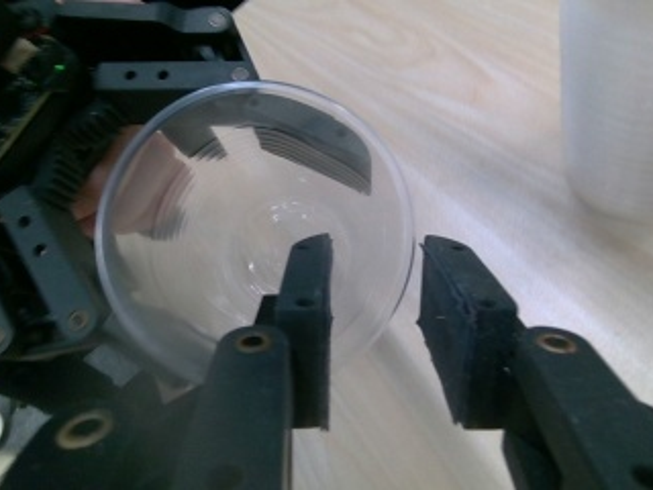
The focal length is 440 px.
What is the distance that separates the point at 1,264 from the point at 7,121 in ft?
0.134

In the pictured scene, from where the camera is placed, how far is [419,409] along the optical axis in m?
0.184

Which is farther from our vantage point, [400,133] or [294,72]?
[294,72]

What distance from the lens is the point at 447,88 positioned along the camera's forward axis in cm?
26.2

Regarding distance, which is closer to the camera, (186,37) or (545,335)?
(545,335)

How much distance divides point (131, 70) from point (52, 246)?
0.185ft

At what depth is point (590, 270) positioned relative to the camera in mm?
180

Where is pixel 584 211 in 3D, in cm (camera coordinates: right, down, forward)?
(11.4, -1.5, 19.2)

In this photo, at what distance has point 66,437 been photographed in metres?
0.056

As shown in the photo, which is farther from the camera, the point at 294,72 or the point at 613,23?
the point at 294,72

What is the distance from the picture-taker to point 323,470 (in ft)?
0.622

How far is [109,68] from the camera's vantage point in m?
0.134

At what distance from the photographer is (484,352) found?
0.075 metres

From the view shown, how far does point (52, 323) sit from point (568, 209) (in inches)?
7.89

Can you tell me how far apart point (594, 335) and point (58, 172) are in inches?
7.66

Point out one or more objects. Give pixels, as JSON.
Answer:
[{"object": "clear cup", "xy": [256, 217]}]

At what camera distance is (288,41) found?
0.362 meters

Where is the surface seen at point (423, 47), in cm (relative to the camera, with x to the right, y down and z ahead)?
(6.4, -12.9, 28.8)
